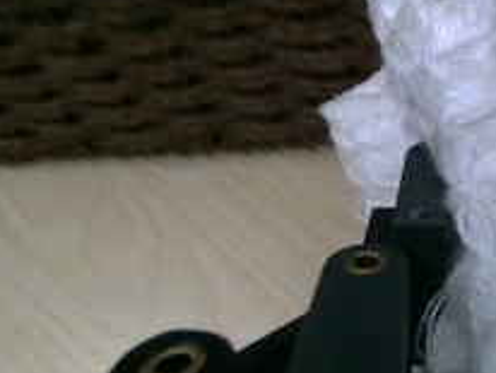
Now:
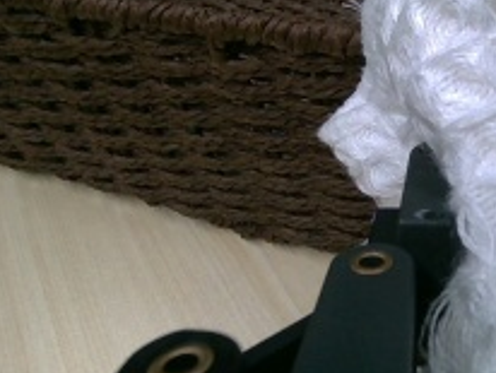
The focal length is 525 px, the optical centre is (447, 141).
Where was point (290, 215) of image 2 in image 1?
out of view
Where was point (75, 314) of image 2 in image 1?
out of view
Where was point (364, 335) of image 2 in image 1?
on the gripper
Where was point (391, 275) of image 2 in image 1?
on the gripper
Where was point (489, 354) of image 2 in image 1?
moved
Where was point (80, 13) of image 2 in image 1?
moved
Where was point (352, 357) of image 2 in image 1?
on the gripper
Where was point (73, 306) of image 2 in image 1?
out of view
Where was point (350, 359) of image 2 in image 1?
on the gripper
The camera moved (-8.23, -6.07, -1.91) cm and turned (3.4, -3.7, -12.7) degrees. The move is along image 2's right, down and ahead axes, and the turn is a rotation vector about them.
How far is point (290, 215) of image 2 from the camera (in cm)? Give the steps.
Match in image 1: out of view, so can't triangulate
Depth ≈ 21.2 cm
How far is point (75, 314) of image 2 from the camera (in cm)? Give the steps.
Match in image 1: out of view, so can't triangulate
Depth ≈ 21.8 cm
